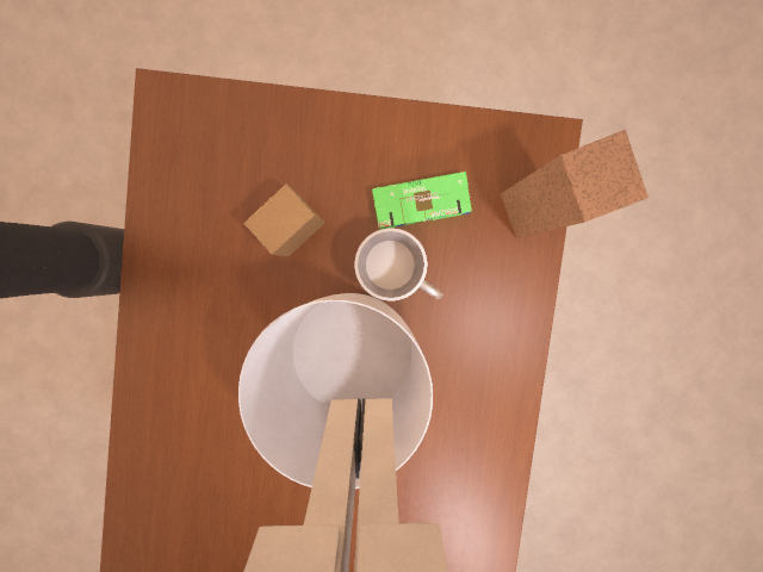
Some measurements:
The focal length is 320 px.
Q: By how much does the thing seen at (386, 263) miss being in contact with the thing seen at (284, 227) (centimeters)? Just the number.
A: 5.6
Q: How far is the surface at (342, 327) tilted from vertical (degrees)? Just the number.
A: 90
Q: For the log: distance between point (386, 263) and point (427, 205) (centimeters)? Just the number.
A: 8.2
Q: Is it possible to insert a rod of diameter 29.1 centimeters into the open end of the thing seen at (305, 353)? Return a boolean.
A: false
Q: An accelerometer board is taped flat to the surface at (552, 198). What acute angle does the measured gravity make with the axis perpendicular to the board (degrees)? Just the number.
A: 90
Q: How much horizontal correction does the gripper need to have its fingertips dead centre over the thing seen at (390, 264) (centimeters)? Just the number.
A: 7.3
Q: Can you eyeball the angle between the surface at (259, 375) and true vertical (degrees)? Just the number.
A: 1
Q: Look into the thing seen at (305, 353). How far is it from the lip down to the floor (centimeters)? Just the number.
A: 13.3
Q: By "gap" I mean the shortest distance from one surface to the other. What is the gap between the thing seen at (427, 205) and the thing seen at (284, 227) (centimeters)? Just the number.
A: 6.2
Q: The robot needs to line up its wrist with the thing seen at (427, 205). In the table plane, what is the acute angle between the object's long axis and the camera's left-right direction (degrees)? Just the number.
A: 10
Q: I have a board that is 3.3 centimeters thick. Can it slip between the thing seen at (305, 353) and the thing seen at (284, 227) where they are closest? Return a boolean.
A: true
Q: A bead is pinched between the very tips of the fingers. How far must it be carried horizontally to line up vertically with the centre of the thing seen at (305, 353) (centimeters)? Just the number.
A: 4.7
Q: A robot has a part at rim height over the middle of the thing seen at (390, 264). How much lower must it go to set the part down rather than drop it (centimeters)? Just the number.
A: 6.0
